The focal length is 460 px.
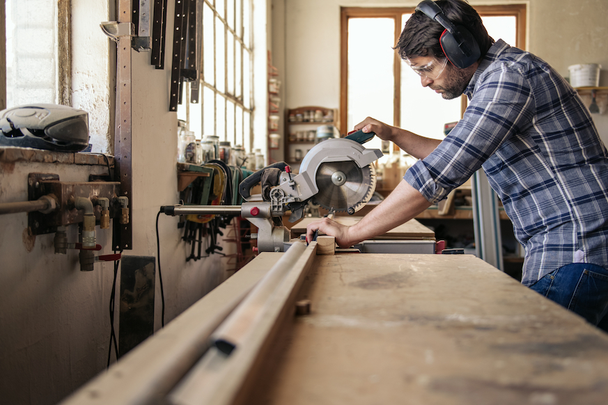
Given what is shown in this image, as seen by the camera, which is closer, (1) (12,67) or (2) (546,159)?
(2) (546,159)

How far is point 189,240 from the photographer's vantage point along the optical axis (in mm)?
2571

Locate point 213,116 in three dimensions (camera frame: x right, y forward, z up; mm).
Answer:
(-679, 3454, 645)

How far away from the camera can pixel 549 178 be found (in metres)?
1.14

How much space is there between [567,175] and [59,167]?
4.62ft

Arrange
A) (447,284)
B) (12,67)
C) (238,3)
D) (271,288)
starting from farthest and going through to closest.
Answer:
(238,3) > (12,67) > (447,284) > (271,288)

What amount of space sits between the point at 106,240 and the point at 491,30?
5.12m

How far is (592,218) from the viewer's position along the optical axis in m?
1.10

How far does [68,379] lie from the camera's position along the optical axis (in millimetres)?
1518

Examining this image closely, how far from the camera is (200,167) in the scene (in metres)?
2.42

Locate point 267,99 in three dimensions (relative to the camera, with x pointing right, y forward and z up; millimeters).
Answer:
(-389, 4854, 1093)

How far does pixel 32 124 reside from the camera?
1.23m

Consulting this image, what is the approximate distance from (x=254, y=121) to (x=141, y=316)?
3512 mm

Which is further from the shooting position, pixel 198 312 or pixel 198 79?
pixel 198 79

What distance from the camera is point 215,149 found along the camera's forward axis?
2.95 metres

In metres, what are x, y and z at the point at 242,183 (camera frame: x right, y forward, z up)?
(-0.21, 1.56, 0.07)

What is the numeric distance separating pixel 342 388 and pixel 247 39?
4.66m

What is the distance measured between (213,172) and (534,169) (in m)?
1.75

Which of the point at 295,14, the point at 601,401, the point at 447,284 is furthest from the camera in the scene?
the point at 295,14

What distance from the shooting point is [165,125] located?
220 cm

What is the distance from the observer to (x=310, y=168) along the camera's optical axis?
144 cm

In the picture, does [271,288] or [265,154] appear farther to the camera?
[265,154]

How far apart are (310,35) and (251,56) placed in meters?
0.90
